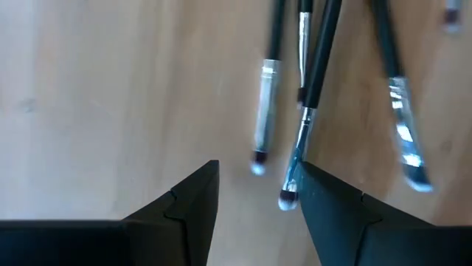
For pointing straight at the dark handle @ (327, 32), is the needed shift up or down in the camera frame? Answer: Up
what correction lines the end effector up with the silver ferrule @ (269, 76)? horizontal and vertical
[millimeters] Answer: Right 4 mm, then up 44 mm
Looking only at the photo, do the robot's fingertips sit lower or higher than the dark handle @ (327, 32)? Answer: Lower
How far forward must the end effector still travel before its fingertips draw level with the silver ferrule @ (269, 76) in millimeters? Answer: Approx. 10 mm
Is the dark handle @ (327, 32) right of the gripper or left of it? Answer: Right
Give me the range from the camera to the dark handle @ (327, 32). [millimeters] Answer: Approx. 98 mm
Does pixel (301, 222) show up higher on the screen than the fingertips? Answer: No
